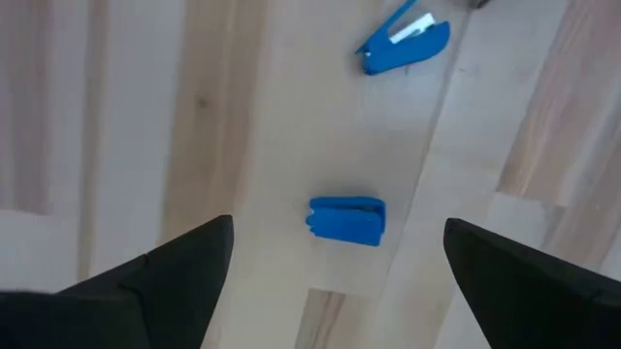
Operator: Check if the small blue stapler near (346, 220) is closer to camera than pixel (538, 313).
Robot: nope
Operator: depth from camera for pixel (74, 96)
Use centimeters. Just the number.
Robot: 16
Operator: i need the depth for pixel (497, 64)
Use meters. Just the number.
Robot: 0.16
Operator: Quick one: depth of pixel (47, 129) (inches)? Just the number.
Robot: 6
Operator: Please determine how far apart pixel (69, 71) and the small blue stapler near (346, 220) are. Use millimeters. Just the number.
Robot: 155
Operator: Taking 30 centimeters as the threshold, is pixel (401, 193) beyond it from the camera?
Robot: nope
